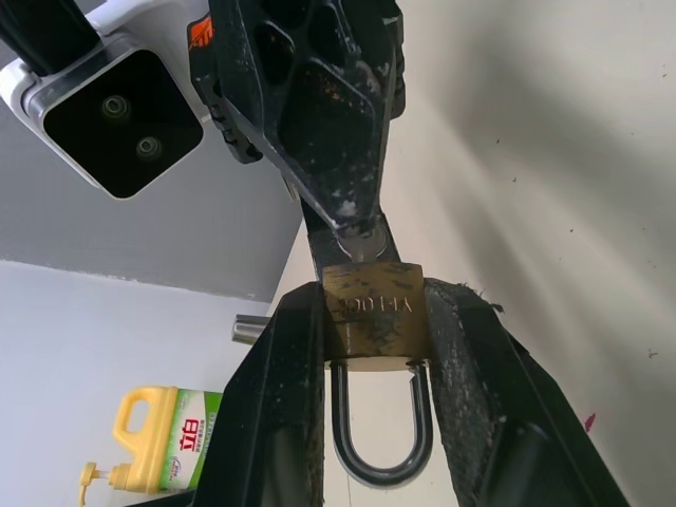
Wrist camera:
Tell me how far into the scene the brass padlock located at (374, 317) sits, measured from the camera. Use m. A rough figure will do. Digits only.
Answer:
0.09
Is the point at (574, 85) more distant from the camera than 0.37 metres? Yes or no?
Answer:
No.
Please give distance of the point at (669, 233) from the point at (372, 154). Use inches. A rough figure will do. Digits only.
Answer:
4
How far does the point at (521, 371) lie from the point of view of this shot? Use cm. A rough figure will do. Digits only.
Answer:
6
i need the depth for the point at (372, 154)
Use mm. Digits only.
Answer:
77
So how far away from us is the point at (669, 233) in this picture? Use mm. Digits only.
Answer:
123
